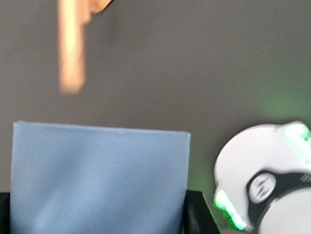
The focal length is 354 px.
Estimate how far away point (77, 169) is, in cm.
11.6
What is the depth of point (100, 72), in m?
0.517
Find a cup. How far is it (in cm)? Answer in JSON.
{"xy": [98, 216], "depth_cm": 11.6}
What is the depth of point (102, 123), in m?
0.546
